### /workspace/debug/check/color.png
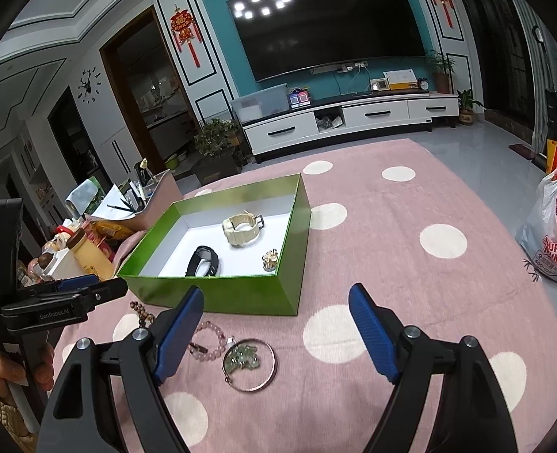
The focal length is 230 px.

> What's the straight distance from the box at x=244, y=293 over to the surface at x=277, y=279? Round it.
Straight line: 2 inches.
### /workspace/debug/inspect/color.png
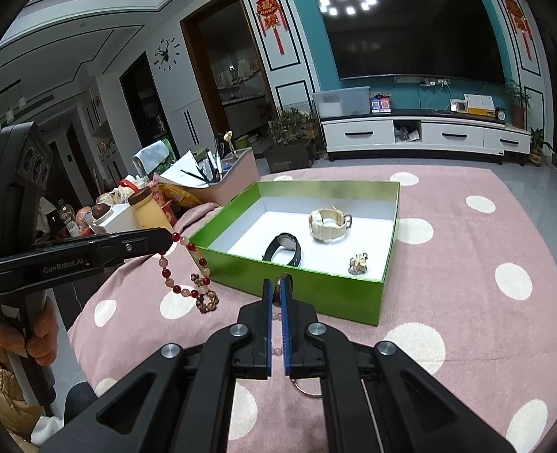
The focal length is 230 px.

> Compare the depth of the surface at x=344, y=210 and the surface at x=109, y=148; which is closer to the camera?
Should be the surface at x=344, y=210.
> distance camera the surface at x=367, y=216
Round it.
Estimated at 14 inches.
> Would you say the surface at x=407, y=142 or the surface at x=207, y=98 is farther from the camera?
It's the surface at x=207, y=98.
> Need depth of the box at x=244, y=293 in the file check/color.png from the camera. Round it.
Close to 9 inches.
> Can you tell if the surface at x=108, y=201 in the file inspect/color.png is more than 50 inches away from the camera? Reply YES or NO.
NO
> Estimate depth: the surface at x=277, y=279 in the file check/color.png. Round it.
It's about 8 inches away.
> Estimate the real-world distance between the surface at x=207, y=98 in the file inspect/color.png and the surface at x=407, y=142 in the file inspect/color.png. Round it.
Approximately 89 inches.
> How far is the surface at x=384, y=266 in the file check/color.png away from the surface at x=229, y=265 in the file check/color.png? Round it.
Roughly 9 inches.
